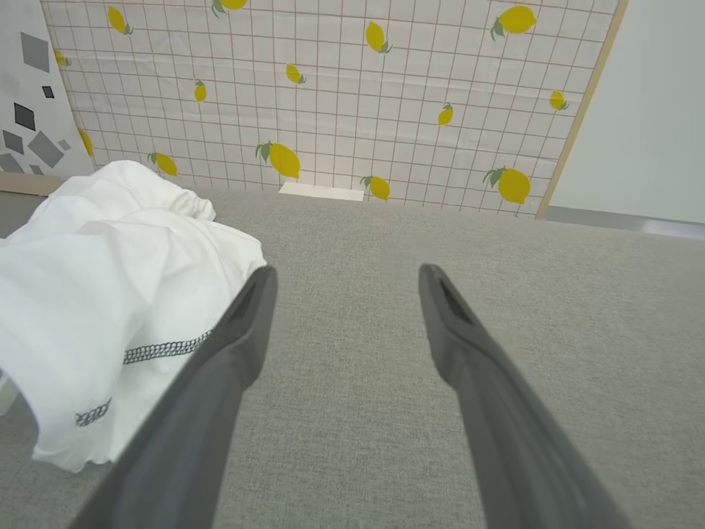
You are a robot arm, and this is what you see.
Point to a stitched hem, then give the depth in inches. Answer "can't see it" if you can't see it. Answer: (164, 351), 7.8 in
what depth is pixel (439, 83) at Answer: 30.3 in
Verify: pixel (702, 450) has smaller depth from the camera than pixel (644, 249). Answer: yep
